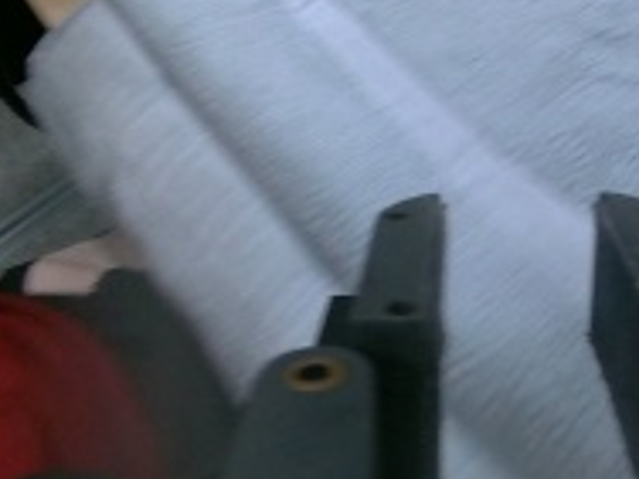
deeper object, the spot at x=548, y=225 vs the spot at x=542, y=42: spot at x=542, y=42
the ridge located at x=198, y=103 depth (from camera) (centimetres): 30.8
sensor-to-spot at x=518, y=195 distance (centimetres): 22.2
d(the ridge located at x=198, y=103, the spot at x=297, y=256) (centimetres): 9.9
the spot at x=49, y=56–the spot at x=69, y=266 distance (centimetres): 9.8
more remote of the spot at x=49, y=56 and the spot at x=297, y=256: spot at x=49, y=56
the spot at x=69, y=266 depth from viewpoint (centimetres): 36.5
